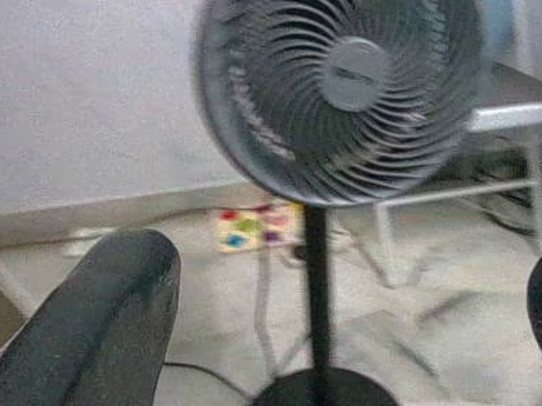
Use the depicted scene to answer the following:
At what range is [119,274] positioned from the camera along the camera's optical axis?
0.082 meters

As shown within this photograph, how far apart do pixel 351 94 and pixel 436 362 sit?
72.2 centimetres

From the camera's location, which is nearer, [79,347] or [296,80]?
[79,347]

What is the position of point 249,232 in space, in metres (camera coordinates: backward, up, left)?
(-1.441, -0.078, 0.054)

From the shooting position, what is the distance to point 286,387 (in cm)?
99.8

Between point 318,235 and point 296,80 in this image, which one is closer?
point 296,80

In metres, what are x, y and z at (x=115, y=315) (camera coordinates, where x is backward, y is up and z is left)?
(-0.072, -0.014, 0.020)

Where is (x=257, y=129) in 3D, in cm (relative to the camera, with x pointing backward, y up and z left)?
(-52.1, 6.6, 1.2)

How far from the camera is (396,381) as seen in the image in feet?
3.333

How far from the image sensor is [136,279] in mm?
82

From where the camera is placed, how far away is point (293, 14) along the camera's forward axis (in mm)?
486

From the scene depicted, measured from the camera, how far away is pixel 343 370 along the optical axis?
1.019m

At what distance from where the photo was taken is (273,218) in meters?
1.488

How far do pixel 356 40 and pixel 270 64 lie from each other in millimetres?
77

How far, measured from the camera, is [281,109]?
0.517 metres

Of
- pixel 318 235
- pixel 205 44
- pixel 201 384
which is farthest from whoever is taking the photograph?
pixel 201 384

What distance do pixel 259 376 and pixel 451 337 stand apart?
0.394m

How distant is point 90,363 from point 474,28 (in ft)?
1.680

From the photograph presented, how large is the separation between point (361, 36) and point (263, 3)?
0.089m

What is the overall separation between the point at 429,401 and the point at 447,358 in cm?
11.4

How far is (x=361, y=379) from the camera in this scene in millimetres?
1001

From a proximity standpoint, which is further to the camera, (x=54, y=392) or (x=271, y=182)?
(x=271, y=182)

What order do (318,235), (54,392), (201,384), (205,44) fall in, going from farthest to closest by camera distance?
(201,384)
(318,235)
(205,44)
(54,392)
